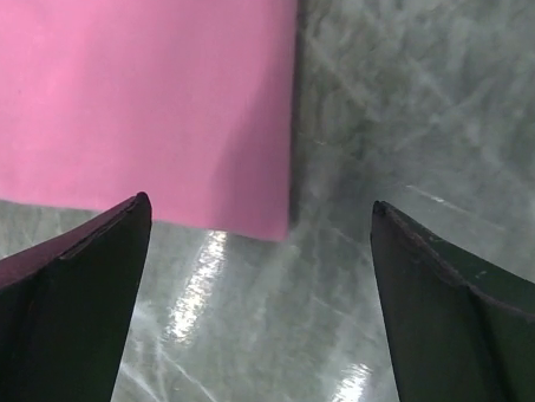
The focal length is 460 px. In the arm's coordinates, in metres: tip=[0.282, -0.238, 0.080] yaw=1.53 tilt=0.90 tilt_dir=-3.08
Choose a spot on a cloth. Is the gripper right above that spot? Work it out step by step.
Cloth: pixel (99, 15)
Spot straight below the gripper: (284, 195)
Error right in the image ≈ -0.092 m
Error up in the image ≈ 0.086 m
Image right, in the arm's axes = (cos(yaw), sin(yaw)) = (cos(1.53), sin(1.53)) = (0.041, 0.999)
Image up, in the arm's axes = (-sin(yaw), cos(yaw)) = (-0.999, 0.041)
Move = error right * image right + error up * image up = -0.092 * (0.041, 0.999) + 0.086 * (-0.999, 0.041) = (-0.090, -0.088) m
New position = tip + move = (0.282, -0.238) + (-0.090, -0.088) = (0.192, -0.326) m
Distance to move = sqrt((-0.090)^2 + (-0.088)^2) = 0.126 m
Lined up (within 0.02 m)? 0.126 >= 0.02, so no
